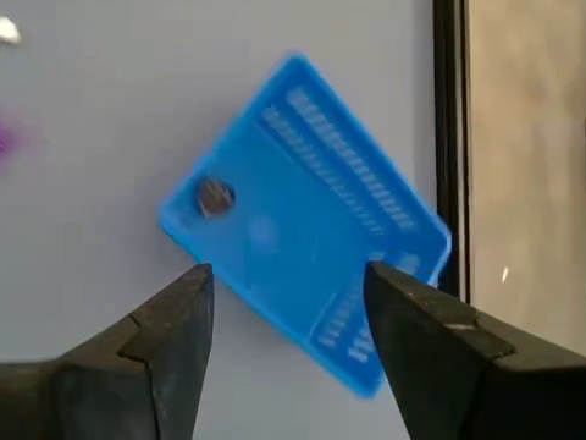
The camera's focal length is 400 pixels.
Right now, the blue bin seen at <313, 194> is 0.164 m from the gripper tips.
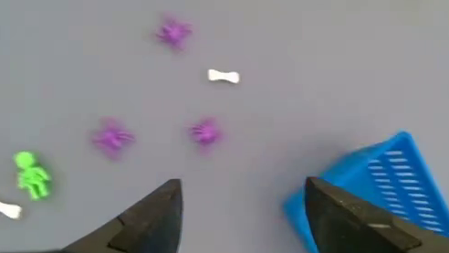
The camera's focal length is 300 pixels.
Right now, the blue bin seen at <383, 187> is 0.221 m from the gripper tips.
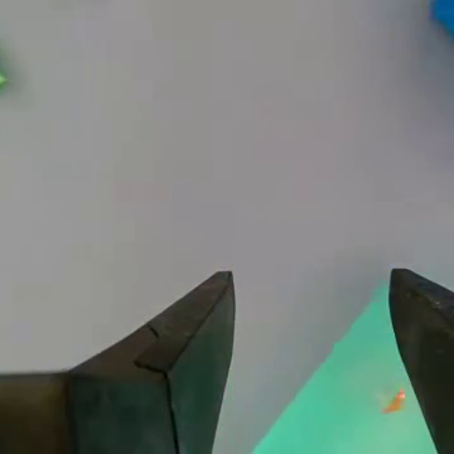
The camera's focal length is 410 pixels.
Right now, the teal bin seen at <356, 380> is 0.141 m from the gripper tips.
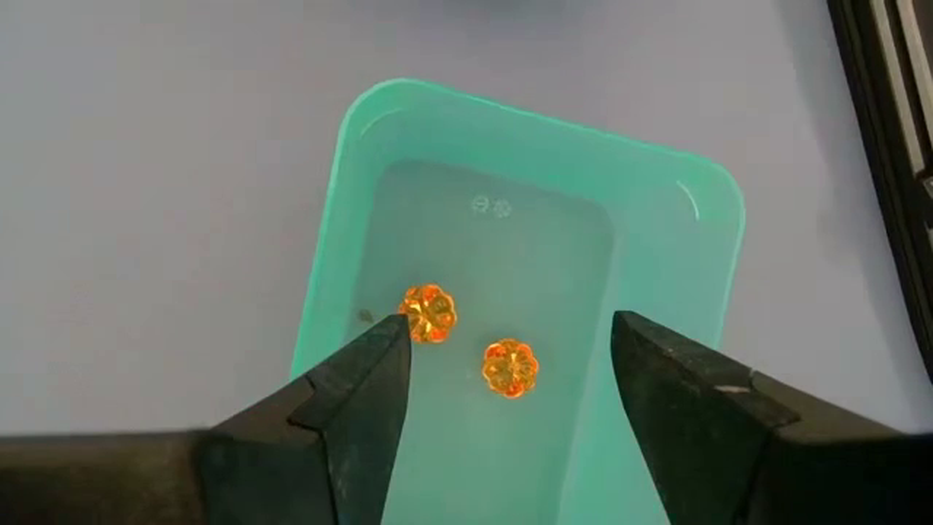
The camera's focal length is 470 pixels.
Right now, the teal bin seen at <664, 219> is 0.106 m from the gripper tips.
